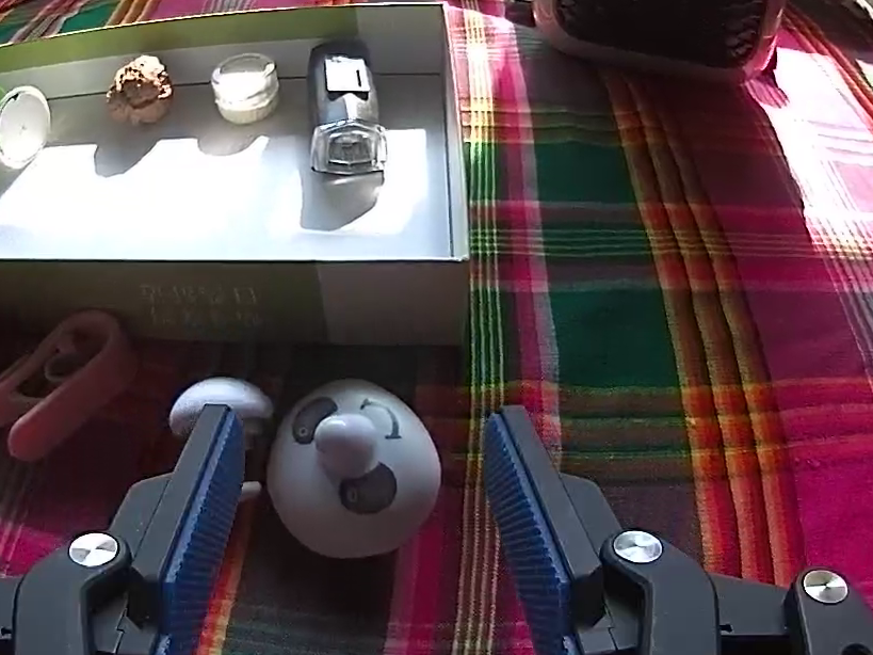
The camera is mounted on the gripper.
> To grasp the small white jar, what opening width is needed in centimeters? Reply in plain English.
Just about 2.7 centimeters.
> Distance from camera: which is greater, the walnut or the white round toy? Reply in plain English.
the walnut
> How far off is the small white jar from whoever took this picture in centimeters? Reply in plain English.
The camera is 25.5 centimeters from the small white jar.
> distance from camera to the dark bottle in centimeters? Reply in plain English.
Roughly 22.3 centimeters.
